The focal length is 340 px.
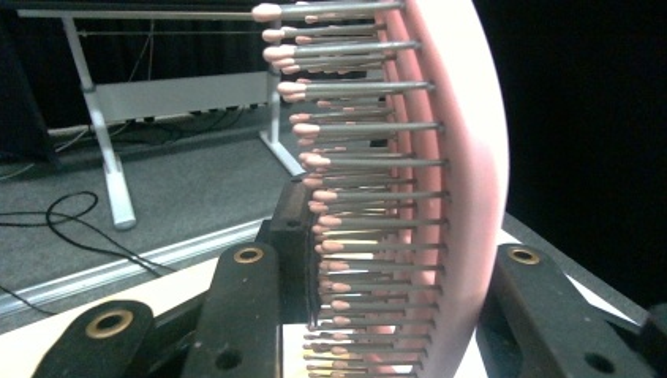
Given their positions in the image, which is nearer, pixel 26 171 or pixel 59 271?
pixel 59 271

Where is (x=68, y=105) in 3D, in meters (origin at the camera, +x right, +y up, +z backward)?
(-1.210, 0.383, -1.557)

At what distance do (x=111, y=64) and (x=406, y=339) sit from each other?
185.7cm

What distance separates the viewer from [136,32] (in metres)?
1.498

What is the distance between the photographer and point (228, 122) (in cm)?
199.2

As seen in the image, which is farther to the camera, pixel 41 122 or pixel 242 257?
pixel 41 122

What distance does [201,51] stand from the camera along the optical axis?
168.4cm

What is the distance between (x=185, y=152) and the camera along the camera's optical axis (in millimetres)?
1693

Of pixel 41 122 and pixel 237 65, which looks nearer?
pixel 41 122

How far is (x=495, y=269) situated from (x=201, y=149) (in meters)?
1.821

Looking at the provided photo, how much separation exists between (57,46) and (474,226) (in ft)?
6.229

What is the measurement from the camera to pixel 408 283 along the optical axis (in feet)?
0.245

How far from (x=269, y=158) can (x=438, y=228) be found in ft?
5.628

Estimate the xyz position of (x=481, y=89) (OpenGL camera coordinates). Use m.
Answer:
(0.024, 0.016, -0.056)

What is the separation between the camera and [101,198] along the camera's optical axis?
4.449 ft

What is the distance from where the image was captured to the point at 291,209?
0.089 meters

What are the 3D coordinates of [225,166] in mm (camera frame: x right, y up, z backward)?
(-516, 105, -1637)

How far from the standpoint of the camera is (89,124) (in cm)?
165.6

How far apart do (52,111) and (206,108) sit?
686 mm

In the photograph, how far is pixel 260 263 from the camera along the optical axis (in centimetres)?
7.1

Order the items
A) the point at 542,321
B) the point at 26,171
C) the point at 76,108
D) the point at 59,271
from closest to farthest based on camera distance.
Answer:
the point at 542,321 < the point at 59,271 < the point at 26,171 < the point at 76,108

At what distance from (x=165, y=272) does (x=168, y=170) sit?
60.4 cm

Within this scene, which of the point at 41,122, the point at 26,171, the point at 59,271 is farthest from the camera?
the point at 26,171
